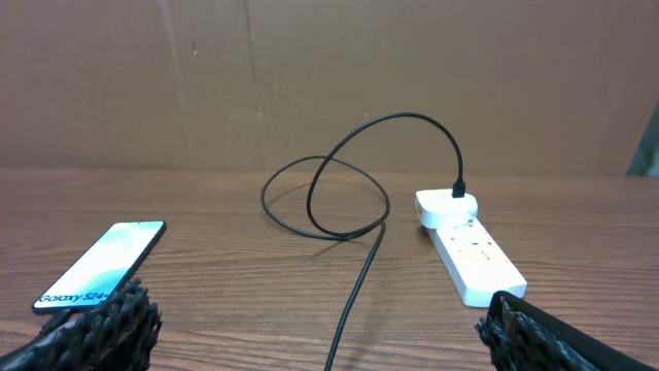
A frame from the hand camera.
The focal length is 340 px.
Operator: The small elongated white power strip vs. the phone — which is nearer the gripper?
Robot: small elongated white power strip
